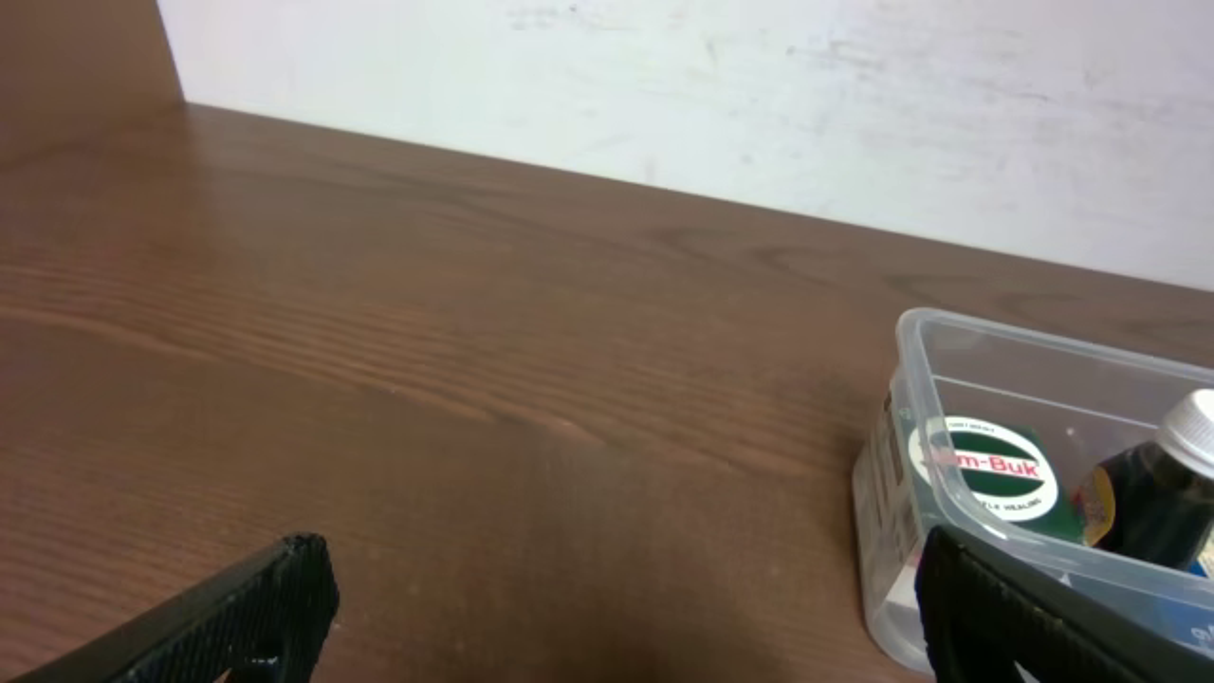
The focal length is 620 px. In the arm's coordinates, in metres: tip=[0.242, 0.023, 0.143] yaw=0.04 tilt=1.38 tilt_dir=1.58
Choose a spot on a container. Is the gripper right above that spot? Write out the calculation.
Container: at (1082, 395)
Where the gripper would land: below the image
Error right in the image ≈ 0.239 m
Error up in the image ≈ 0.163 m
Image right, in the arm's axes = (cos(yaw), sin(yaw)) = (cos(0.04), sin(0.04)) = (0.999, 0.040)
Image up, in the arm's axes = (-sin(yaw), cos(yaw)) = (-0.040, 0.999)
Move = error right × image right + error up × image up = 0.239 × (0.999, 0.040) + 0.163 × (-0.040, 0.999) = (0.232, 0.172) m
New position = tip + move = (0.242, 0.023) + (0.232, 0.172) = (0.474, 0.195) m
Distance to move = √(0.232² + 0.172²) = 0.289 m
Lined up (within 0.02 m)? 0.289 ≥ 0.02, so no
